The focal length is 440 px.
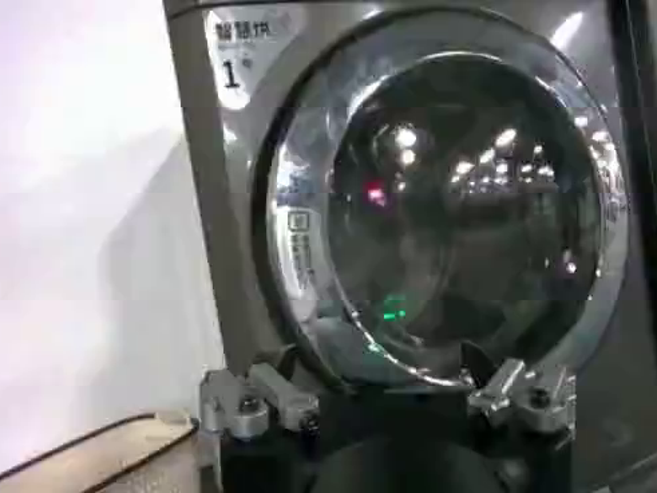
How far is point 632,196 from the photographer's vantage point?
692 millimetres

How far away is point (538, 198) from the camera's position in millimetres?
641

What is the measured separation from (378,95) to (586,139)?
1.021ft

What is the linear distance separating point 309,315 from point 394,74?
316 millimetres

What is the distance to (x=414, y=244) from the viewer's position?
0.614 metres

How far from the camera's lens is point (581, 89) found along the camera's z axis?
60.5cm

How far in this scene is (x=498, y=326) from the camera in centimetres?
62.9

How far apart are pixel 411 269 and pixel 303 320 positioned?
0.178 metres

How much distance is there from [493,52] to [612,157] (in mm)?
234

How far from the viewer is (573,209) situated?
629mm

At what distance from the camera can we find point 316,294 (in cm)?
52.9

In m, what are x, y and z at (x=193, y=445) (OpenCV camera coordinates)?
(-0.230, 0.341, 0.770)

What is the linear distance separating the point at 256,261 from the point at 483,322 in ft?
1.106

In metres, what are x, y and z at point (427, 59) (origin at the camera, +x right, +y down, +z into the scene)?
(0.127, -0.238, 0.557)

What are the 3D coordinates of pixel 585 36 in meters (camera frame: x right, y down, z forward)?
(0.403, -0.329, 0.662)

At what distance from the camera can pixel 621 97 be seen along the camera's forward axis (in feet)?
2.247

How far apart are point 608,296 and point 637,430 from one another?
266 mm

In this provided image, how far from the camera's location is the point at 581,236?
62.4 centimetres
